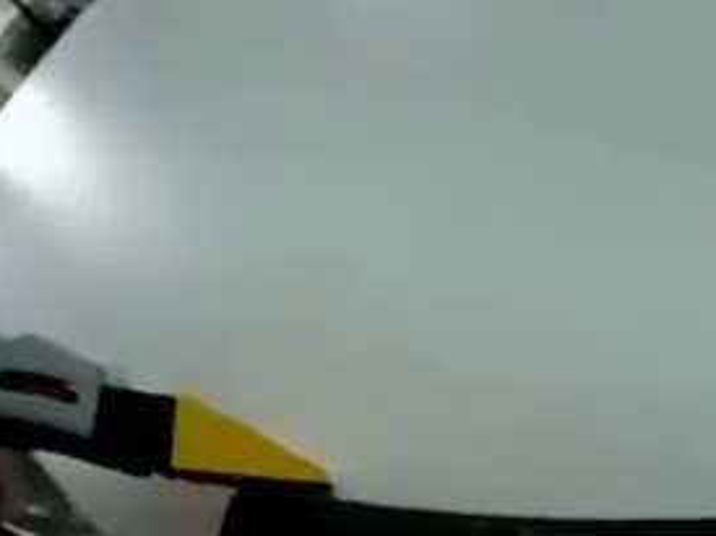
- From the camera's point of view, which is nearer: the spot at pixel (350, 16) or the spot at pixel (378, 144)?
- The spot at pixel (378, 144).
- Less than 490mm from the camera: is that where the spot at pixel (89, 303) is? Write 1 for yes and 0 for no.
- 1
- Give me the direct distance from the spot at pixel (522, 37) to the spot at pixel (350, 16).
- 118mm.
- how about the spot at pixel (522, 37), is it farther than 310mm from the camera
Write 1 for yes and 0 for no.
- 0
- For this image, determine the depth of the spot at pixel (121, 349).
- 245mm.
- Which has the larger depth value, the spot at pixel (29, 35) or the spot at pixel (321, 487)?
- The spot at pixel (29, 35).
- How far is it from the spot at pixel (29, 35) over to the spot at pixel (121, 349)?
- 2197mm.
